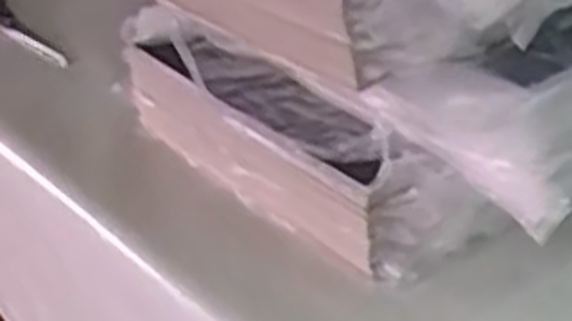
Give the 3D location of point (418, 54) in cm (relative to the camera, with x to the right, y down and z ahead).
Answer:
(6.6, -5.3, 56.4)

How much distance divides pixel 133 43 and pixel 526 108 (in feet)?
0.98

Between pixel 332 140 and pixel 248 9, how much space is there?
0.297 feet

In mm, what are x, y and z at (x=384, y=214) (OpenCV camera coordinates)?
(53, 29, 605)

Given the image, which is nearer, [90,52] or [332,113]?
[332,113]

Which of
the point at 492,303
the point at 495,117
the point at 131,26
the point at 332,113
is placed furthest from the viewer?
the point at 131,26

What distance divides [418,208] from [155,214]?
0.630 ft

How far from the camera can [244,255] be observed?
663mm

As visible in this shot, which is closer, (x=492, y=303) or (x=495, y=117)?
(x=495, y=117)

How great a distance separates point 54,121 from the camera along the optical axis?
2.709 ft

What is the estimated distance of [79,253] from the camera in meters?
0.77

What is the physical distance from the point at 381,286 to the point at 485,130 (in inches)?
4.65

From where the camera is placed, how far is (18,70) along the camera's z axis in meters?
0.86

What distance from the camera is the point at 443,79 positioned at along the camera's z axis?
1.901ft

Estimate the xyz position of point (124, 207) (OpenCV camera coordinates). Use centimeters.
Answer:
(-10.2, 3.0, 73.7)

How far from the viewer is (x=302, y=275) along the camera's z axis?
636 mm

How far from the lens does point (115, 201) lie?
740 millimetres

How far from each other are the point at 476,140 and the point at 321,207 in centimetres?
14.7

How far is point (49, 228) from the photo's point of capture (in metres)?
0.80

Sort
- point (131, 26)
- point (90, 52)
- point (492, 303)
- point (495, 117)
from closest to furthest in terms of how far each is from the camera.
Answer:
point (495, 117)
point (492, 303)
point (131, 26)
point (90, 52)

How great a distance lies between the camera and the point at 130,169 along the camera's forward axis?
74.7cm

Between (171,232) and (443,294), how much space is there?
18.3 cm

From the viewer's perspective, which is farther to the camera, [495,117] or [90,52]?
[90,52]
